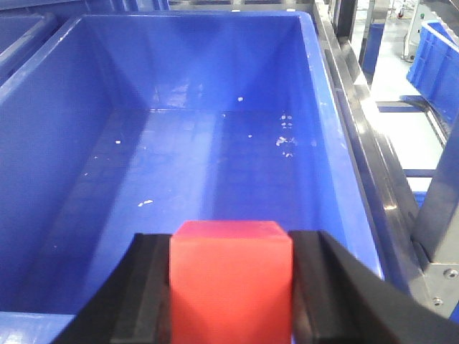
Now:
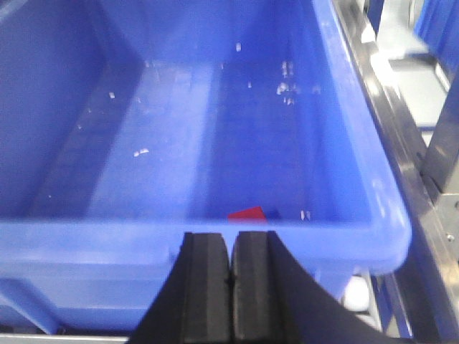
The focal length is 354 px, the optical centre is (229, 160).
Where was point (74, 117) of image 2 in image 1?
[81, 164]
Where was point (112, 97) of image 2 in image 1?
[118, 143]
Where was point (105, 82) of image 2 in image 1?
[111, 127]
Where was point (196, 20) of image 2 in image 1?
[201, 72]
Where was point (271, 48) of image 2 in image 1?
[271, 99]
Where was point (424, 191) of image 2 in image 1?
[414, 257]
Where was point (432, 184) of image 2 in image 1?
[422, 252]
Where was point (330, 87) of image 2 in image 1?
[327, 173]
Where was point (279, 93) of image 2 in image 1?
[278, 144]
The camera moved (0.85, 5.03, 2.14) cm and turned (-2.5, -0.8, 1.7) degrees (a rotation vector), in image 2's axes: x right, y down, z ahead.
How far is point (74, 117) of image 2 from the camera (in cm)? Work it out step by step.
In image 1: (81, 164)
Lens distortion: small
With the camera's turn undone = (81, 164) rotated by (2.5, 0.8, -1.7) degrees = (87, 153)
Parallax in y = 153 - 117 = 36 px
Pixels from centre = 153 - 160 = -7 px
Depth = (focal length * move down - pixels from centre * move ahead) / parallax = (354 * 5.03 - (-7) * 2.14) / 36 = (1780.62 - (-14.98)) / 36 = 1795.6 / 36 = 49.9 cm
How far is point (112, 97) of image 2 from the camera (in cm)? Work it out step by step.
In image 1: (118, 143)
Lens distortion: small
With the camera's turn undone = (118, 143) rotated by (2.5, 0.8, -1.7) degrees = (122, 131)
Parallax in y = 131 - 97 = 34 px
Pixels from centre = 131 - 160 = -29 px
Depth = (focal length * move down - pixels from centre * move ahead) / parallax = (354 * 5.03 - (-29) * 2.14) / 34 = (1780.62 - (-62.06)) / 34 = 1842.68 / 34 = 54.2 cm
